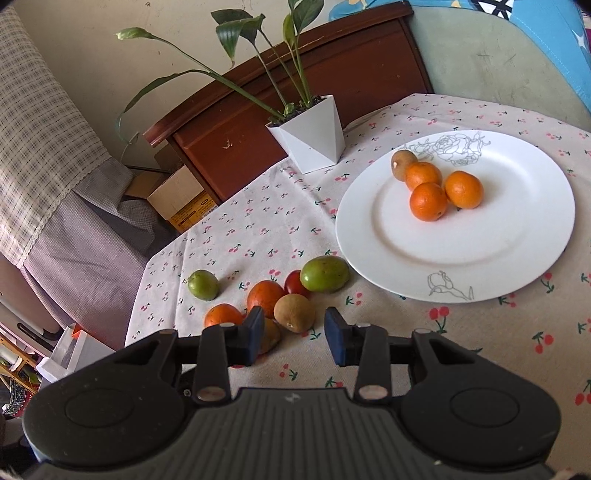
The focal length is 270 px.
The distance between the lens and the brown fruit @ (403,164) is 220 millimeters.
The real-world distance between the leafy plant @ (312,139) and the lone green fruit @ (202,283) is approximately 218 millimeters.
The lone green fruit @ (202,283) is at a depth of 254 millimeters.
From pixel (338,352) to the brown fruit @ (403,164) it is 185 millimeters.
The distance from pixel (348,174) to pixel (478,65) is 287 millimeters.
Given the leafy plant @ (312,139) and the white plate @ (517,236), the farther one from the lens is the leafy plant.
The additional distance from the camera to pixel (444,38), beyond pixel (338,352), is 191 millimeters.
